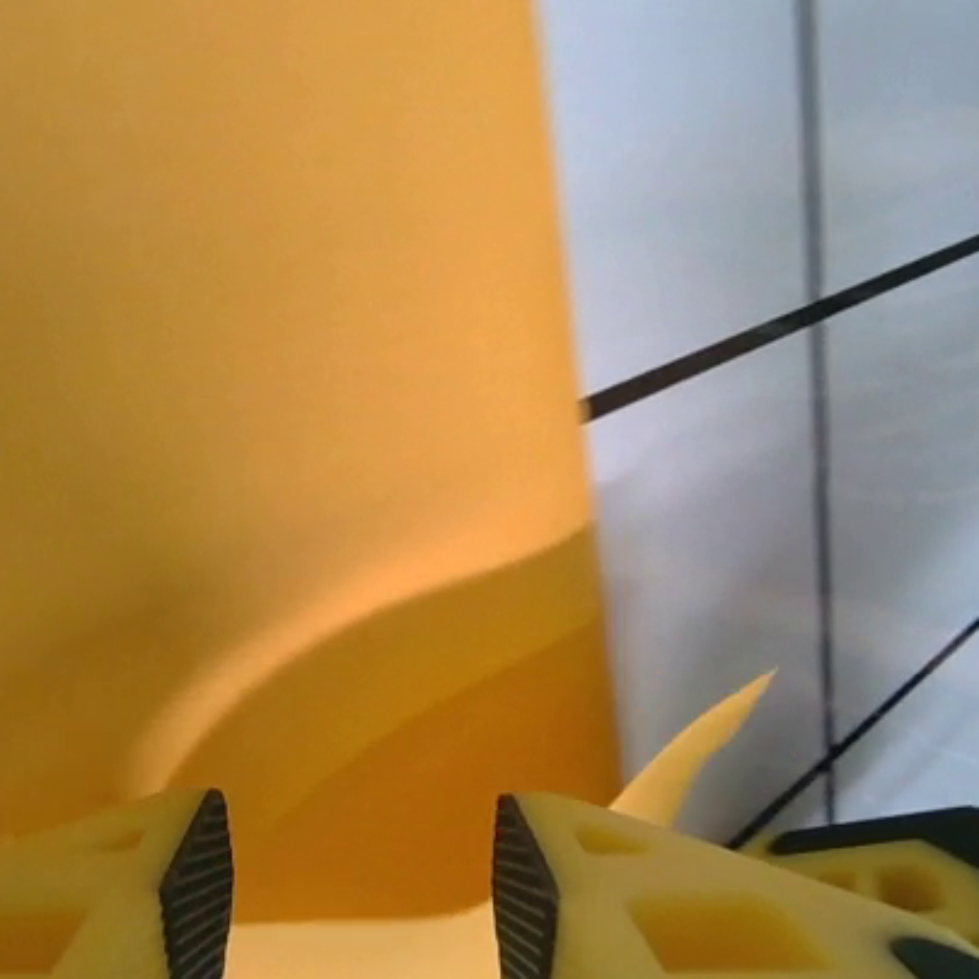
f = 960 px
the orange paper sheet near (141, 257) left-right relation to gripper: left
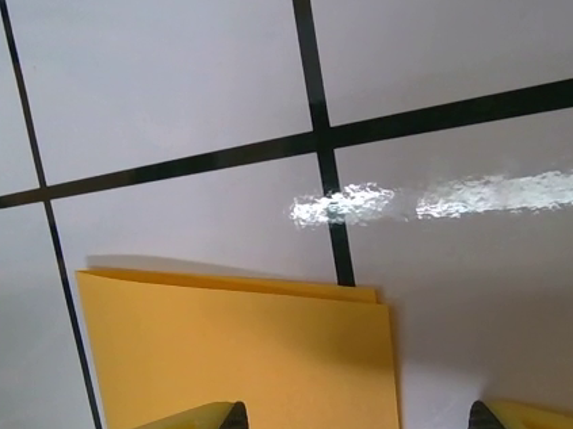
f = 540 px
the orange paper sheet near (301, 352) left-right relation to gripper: left
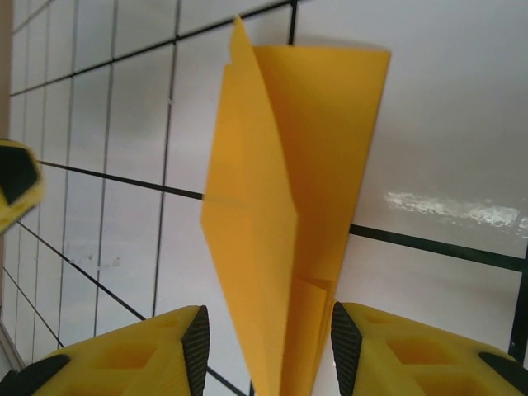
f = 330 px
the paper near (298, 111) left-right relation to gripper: right
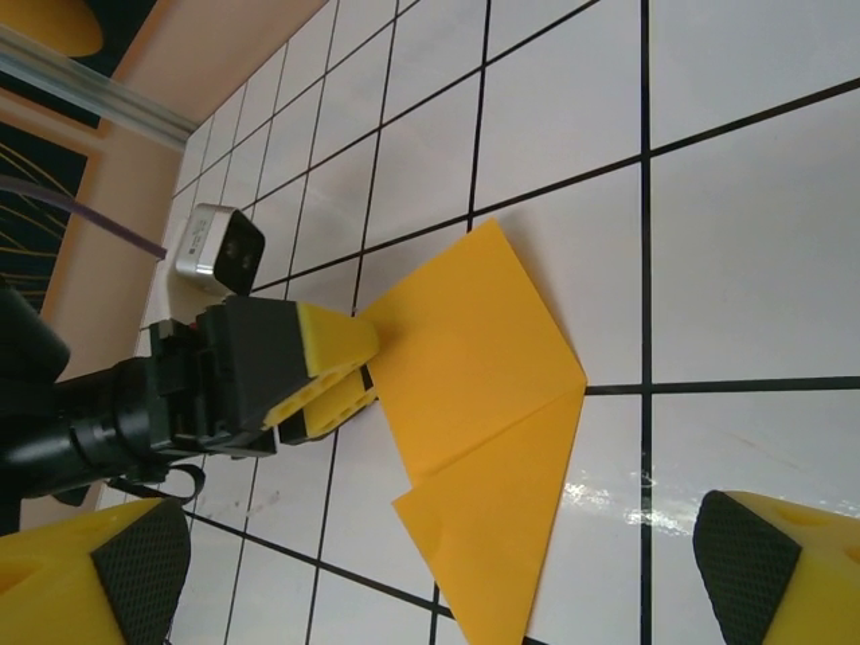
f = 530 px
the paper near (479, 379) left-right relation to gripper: right
